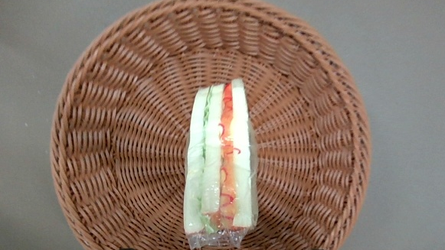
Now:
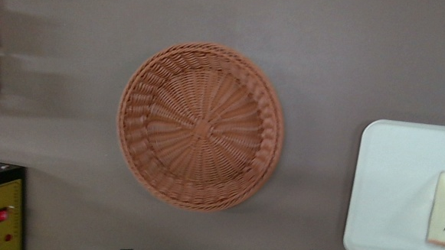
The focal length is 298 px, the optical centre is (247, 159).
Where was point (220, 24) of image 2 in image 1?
[316, 4]
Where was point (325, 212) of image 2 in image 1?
out of view
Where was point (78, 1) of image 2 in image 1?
out of view
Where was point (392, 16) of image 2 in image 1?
out of view
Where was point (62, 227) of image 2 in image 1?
out of view
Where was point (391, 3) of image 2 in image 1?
out of view
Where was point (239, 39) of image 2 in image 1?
[333, 42]
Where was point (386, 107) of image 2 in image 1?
out of view
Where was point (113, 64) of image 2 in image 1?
out of view
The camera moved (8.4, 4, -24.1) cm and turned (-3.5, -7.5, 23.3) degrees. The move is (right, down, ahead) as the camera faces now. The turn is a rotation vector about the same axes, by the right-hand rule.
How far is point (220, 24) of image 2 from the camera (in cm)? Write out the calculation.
Match in image 1: (316, 4)
Lens distortion: small
With the camera's turn undone = (316, 4) rotated by (3.5, 7.5, -23.3) degrees = (284, -48)
Shift in y = -48 - 24 = -72 px
Pixels from centre = -48 - 159 = -207 px
Depth = (focal length * move down - pixels from centre * move ahead) / shift = (298 * 4 - (-207) * (-24.1)) / (-72) = (1192 - 4988.7) / (-72) = -3796.7 / (-72) = 52.7 cm
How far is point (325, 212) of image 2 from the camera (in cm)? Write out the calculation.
Match in image 1: out of view, so can't triangulate
Depth by eye: about 58.0 cm
